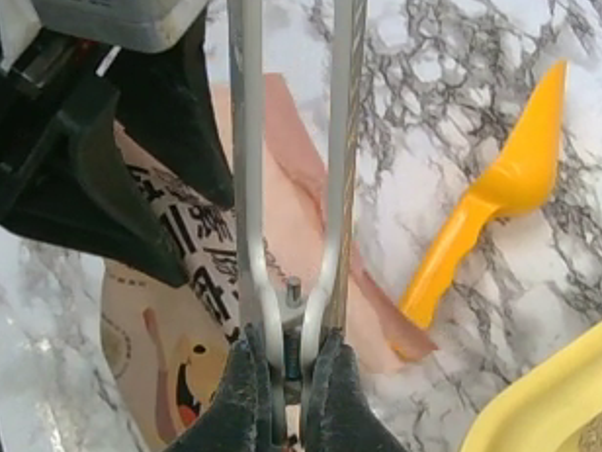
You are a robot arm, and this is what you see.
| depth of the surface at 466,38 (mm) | 589 |
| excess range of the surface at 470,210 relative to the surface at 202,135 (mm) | 161 |
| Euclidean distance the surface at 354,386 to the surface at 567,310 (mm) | 404 |
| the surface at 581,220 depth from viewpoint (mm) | 515 |
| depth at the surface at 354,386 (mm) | 119 |
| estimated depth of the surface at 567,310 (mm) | 486 |
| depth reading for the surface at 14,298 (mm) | 511 |
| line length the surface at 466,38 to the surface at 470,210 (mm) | 173 |
